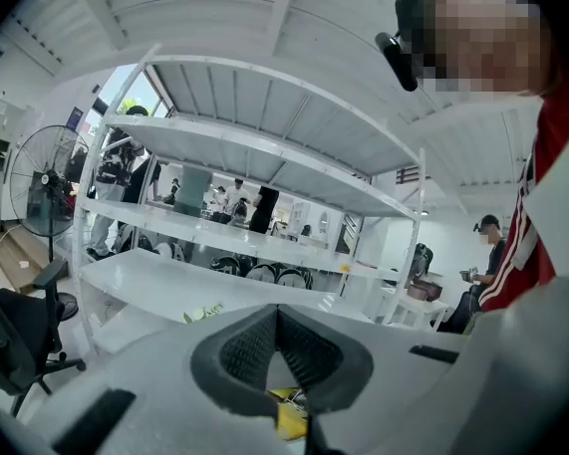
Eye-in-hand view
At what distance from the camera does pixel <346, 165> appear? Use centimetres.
The depth is 134.3 cm.
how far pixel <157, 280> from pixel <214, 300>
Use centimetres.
Looks like 37.5 cm.
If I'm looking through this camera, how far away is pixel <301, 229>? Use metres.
Roughly 5.177 m.
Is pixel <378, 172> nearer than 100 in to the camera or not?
Yep
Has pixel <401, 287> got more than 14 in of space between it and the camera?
Yep
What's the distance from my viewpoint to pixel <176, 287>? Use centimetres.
71.0 cm or so.
